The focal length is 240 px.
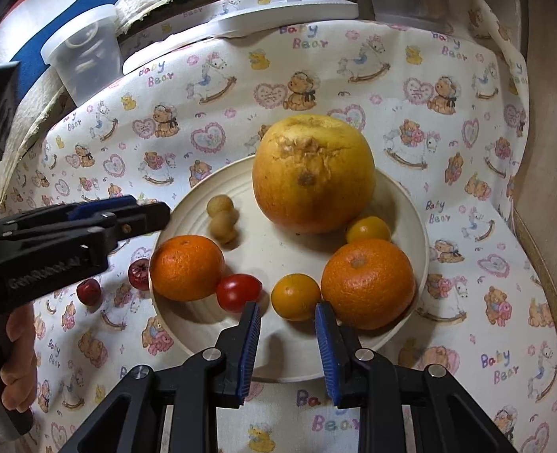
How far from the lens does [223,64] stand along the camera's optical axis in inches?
6.55

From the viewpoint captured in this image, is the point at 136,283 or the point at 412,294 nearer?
the point at 412,294

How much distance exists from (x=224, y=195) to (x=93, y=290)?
15.1 cm

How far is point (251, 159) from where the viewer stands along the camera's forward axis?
22.4 centimetres

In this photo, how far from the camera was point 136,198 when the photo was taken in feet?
0.856

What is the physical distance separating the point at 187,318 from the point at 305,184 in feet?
0.362

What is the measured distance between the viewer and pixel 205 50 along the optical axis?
0.517ft

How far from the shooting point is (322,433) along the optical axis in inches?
3.62

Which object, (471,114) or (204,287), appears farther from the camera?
(471,114)

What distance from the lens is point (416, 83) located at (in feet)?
0.522

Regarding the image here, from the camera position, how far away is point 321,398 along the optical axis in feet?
0.348

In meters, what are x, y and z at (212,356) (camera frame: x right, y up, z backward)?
(-0.023, -0.044, -0.072)

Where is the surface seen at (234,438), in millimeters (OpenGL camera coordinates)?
(-26, -117, -95)

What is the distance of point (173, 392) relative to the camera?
0.196 ft

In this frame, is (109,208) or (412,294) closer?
(412,294)

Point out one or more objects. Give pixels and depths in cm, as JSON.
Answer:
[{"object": "desk", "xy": [486, 224], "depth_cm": 18.5}, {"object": "yellow kumquat", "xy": [368, 230], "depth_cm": 14.2}, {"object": "red cherry tomato", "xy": [238, 291], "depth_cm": 13.5}, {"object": "small tangerine", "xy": [296, 296], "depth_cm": 11.8}, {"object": "cream plate", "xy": [403, 200], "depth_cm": 16.2}, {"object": "big yellow pomelo", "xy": [313, 173], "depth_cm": 13.1}]

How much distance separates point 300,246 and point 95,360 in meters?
0.197

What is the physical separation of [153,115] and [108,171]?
10.8cm
